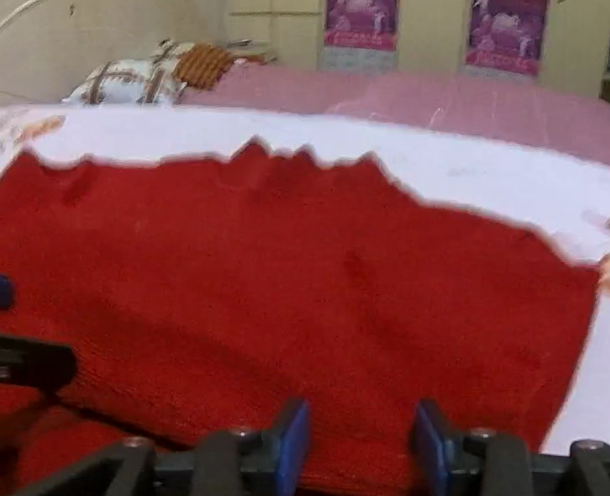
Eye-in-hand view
Operator: Point to the pink bed.
Robot: <442, 103>
Operator: In this picture, how far from the camera is point <551, 185>? Write numbers in words.
Robot: Thirty-four centimetres
Operator: Give me the depth of point <365, 376>. Write numbers in words.
Robot: Sixteen centimetres
